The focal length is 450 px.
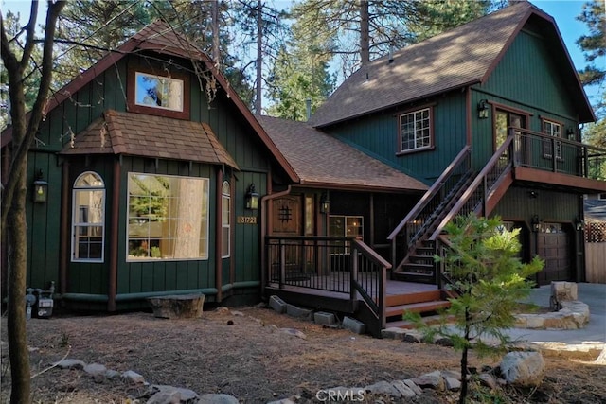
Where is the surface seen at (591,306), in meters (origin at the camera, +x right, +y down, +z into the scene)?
(6.40, 2.31, 10.02)

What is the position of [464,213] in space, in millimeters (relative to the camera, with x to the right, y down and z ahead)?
(3666, 258, 10258)

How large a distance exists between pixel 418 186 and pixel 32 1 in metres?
10.6

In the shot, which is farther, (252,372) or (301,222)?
(301,222)

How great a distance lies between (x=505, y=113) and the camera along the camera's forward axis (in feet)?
41.4

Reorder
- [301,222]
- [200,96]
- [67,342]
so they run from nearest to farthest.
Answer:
[67,342], [200,96], [301,222]

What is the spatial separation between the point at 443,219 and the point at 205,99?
565cm

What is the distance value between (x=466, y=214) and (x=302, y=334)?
218 inches

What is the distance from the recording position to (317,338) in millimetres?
6445

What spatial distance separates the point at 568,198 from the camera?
47.9ft

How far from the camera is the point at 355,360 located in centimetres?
467

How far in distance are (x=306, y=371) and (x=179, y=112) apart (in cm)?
585

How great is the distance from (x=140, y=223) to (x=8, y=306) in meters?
5.03

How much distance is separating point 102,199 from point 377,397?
5.59 metres

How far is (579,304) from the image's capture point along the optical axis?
28.1 ft

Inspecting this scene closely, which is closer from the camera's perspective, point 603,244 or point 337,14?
point 603,244

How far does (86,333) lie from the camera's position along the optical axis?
214 inches

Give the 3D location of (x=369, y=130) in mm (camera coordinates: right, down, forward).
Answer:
(2107, -2271, 14258)

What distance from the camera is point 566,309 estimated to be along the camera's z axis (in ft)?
26.3

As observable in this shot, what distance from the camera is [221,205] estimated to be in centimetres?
827

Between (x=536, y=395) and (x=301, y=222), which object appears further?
(x=301, y=222)

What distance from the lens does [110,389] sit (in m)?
3.56

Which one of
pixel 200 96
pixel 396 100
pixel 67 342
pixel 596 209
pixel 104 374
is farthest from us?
pixel 596 209
